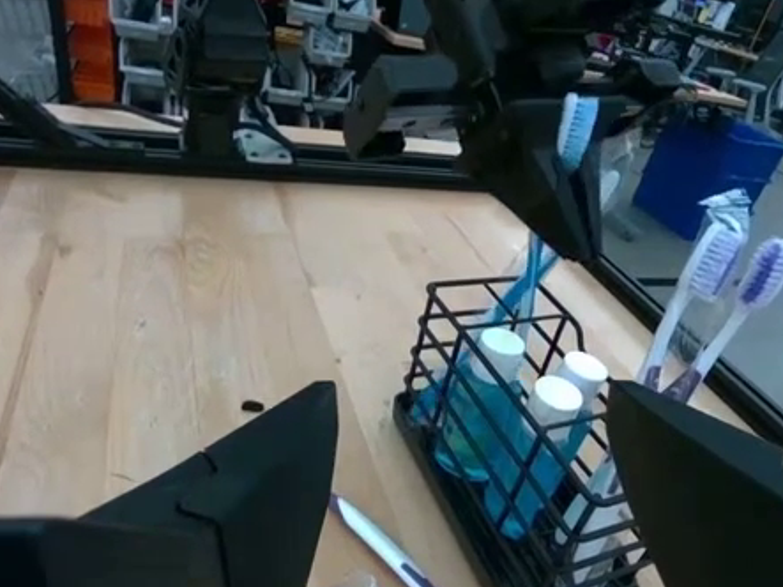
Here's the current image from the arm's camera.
In which direction and by how much should the end effector translate sideways to align with the blue toothbrush @ (x=529, y=276)? Report lengths in meters.
Close to 0.053 m to the right.
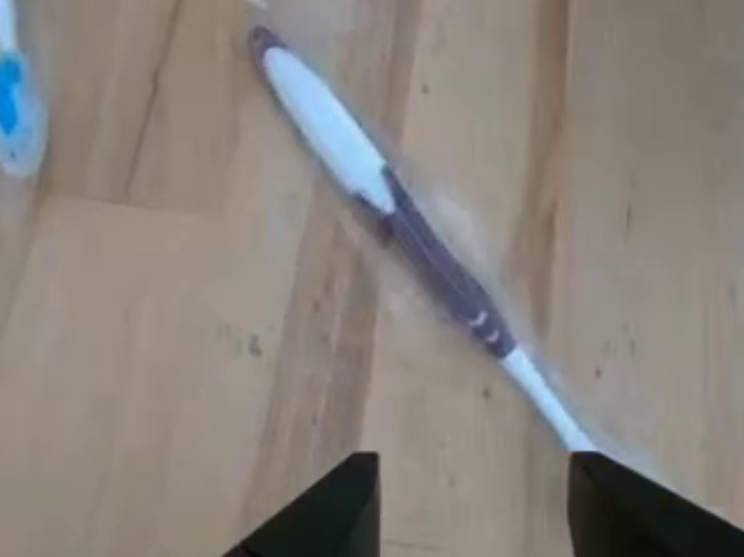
In which direction and by how much should the end effector translate sideways to align with the wrapped purple toothbrush @ (x=399, y=235)? Report lengths in meters.
Close to 0.012 m to the left.
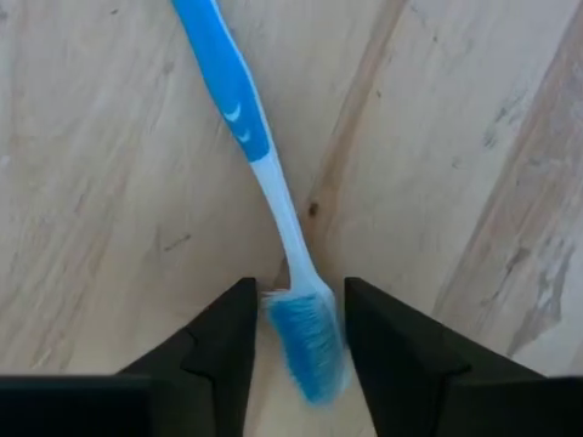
In which direction and by how much should the end effector translate sideways to align with the blue toothbrush @ (x=247, y=121)? Report lengths in meters.
Close to 0.013 m to the left.
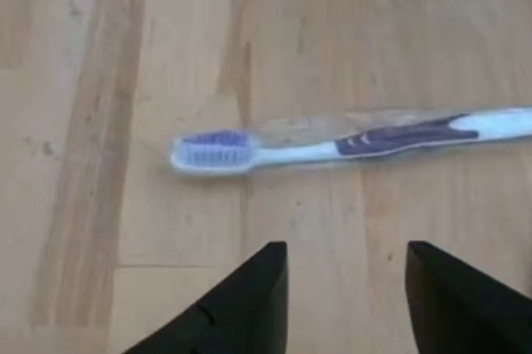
In which direction and by how much should the end effector translate sideways to align with the wrapped purple toothbrush @ (x=374, y=138)? Report lengths in meters.
Close to 0.021 m to the right.
